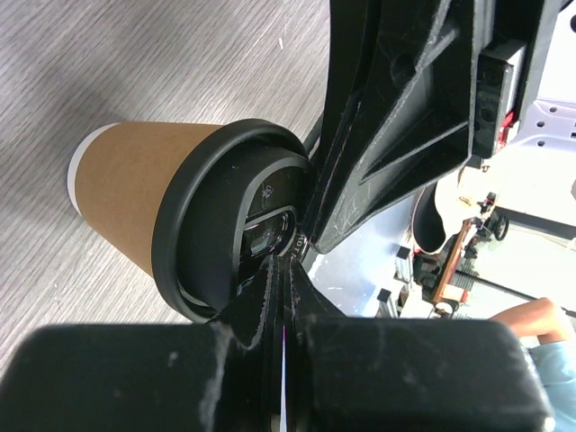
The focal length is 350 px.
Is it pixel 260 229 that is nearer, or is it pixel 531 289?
pixel 260 229

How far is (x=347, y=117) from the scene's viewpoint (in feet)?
0.439

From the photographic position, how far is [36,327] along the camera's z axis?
183mm

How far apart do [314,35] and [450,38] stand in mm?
226

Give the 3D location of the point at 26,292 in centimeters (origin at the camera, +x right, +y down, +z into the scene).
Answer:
(-13.1, 3.7, 17.4)

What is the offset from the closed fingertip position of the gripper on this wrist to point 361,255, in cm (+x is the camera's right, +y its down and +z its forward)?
(12.8, 4.6, 46.0)

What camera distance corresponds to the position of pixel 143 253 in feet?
0.423

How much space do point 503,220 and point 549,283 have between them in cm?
74.8

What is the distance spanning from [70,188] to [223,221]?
106mm

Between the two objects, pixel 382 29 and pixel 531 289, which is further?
pixel 531 289

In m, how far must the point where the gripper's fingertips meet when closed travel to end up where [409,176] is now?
0.069

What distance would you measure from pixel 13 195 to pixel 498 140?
21.2cm

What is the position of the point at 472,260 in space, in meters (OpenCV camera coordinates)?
(1.955, 0.455, 3.750)

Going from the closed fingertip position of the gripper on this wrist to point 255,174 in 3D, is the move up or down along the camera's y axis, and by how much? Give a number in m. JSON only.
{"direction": "up", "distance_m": 0.033}

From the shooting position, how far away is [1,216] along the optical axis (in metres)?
0.155

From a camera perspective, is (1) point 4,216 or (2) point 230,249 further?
(1) point 4,216

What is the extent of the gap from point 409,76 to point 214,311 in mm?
110

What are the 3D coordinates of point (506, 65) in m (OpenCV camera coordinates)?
(0.072, -0.051, 0.116)

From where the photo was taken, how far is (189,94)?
0.220 m

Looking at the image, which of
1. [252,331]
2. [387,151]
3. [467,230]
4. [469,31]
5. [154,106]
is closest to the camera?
[252,331]

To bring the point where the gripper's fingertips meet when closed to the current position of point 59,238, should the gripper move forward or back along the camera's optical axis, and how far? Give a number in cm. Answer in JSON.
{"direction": "forward", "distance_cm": 3.1}

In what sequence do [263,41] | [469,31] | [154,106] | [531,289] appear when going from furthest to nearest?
[531,289] > [263,41] > [154,106] > [469,31]

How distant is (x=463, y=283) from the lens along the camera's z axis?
3667 mm

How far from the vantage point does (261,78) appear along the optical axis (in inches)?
10.63

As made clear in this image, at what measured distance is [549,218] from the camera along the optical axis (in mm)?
3641

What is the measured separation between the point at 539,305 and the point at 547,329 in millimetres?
68

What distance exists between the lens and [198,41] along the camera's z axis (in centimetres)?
21.3
